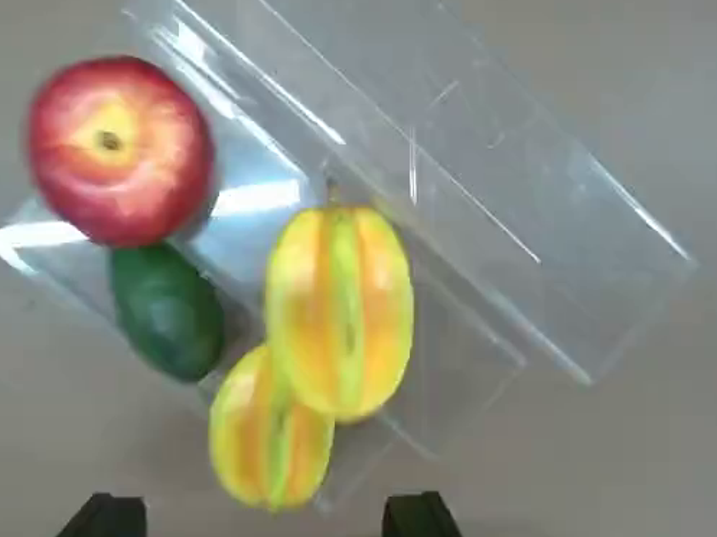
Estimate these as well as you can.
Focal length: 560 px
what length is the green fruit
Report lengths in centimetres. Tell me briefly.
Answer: Physically, the green fruit is about 8.6 centimetres in length.
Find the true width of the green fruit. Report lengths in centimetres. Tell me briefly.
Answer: Measured across, the green fruit comes to 5.4 centimetres.
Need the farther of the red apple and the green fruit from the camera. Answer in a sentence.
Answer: Between the red apple and the green fruit, the greater distance from the camera belongs to the green fruit.
